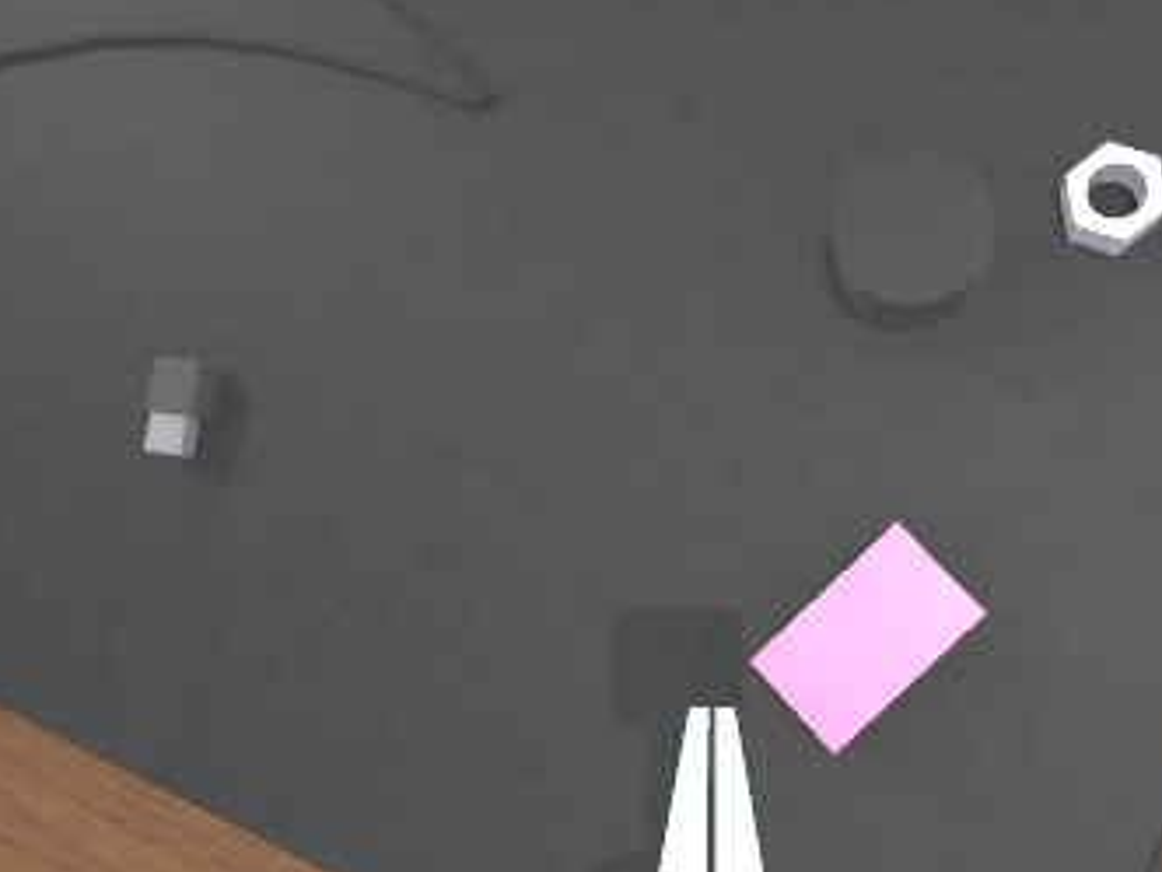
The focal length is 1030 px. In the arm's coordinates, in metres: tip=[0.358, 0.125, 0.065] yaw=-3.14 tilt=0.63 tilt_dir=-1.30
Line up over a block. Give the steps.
Block: at (866, 639)
Spot straight below the gripper: (821, 666)
Gap right in the picture ~ 0.011 m
Gap up in the picture ~ 0.007 m
Picture right, in the arm's axes = (cos(yaw), sin(yaw)) = (cos(-3.14), sin(-3.14)) = (-1.000, -0.002)
Picture up, in the arm's axes = (-sin(yaw), cos(yaw)) = (0.002, -1.000)
Move = gap right * picture right + gap up * picture up = 0.011 * (-1.000, -0.002) + 0.007 * (0.002, -1.000) = (-0.011, -0.007) m
New position = tip + move = (0.358, 0.125) + (-0.011, -0.007) = (0.347, 0.118) m
Length of the move = sqrt((-0.011)**2 + (-0.007)**2) = 0.013 m
Lined up before moving (within 0.02 m)? 0.013 < 0.02, so yes
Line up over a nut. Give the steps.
Nut: at (1125, 173)
Spot straight below the gripper: (821, 666)
Gap right in the picture ~ 0.085 m
Gap up in the picture ~ 0.142 m
Picture right, in the arm's axes = (cos(yaw), sin(yaw)) = (cos(-3.14), sin(-3.14)) = (-1.000, -0.002)
Picture up, in the arm's axes = (-sin(yaw), cos(yaw)) = (0.002, -1.000)
Move = gap right * picture right + gap up * picture up = 0.085 * (-1.000, -0.002) + 0.142 * (0.002, -1.000) = (-0.085, -0.142) m
New position = tip + move = (0.358, 0.125) + (-0.085, -0.142) = (0.273, -0.017) m
Length of the move = sqrt((-0.085)**2 + (-0.142)**2) = 0.165 m
Lined up before moving (within 0.02 m)? 0.165 >= 0.02, so no
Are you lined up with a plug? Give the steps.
Plug: at (180, 404)
Spot straight below the gripper: (821, 666)
Gap right in the picture ~ -0.217 m
Gap up in the picture ~ 0.081 m
Picture right, in the arm's axes = (cos(yaw), sin(yaw)) = (cos(-3.14), sin(-3.14)) = (-1.000, -0.002)
Picture up, in the arm's axes = (-sin(yaw), cos(yaw)) = (0.002, -1.000)
Move = gap right * picture right + gap up * picture up = -0.217 * (-1.000, -0.002) + 0.081 * (0.002, -1.000) = (0.217, -0.081) m
New position = tip + move = (0.358, 0.125) + (0.217, -0.081) = (0.575, 0.044) m
Length of the move = sqrt(0.217**2 + (-0.081)**2) = 0.232 m
Lined up (within 0.02 m)? 0.232 >= 0.02, so no
